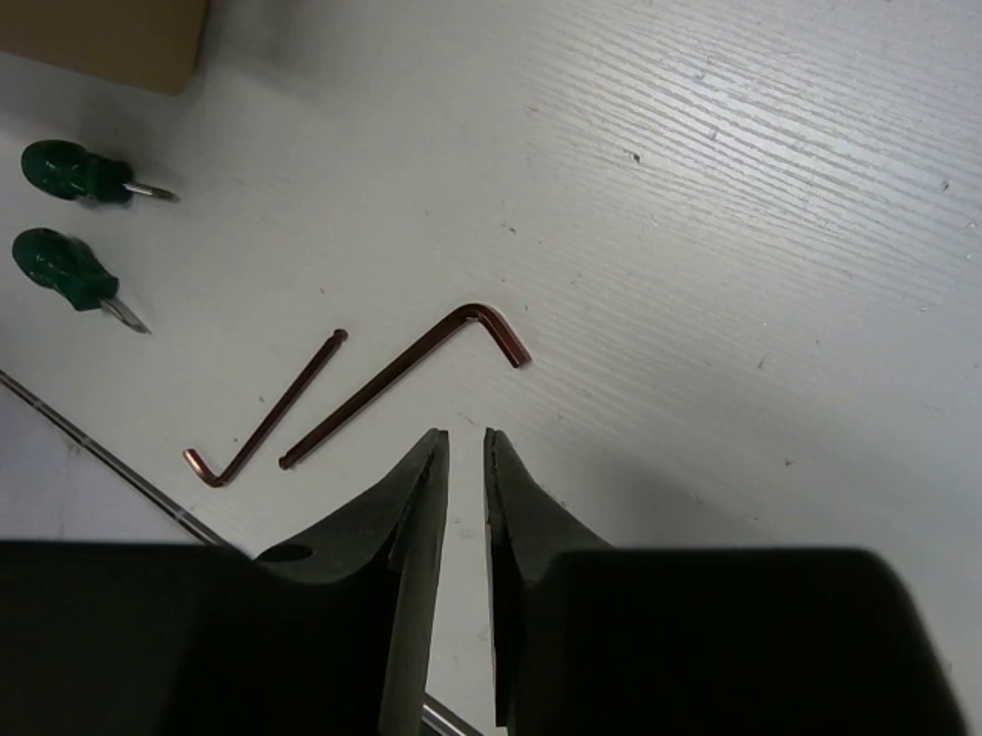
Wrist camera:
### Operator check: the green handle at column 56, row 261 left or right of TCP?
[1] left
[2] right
1

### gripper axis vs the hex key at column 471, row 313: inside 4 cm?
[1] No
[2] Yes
1

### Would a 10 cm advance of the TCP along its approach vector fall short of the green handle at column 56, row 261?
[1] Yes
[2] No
1

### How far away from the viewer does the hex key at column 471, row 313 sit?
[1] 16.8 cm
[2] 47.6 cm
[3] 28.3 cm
3

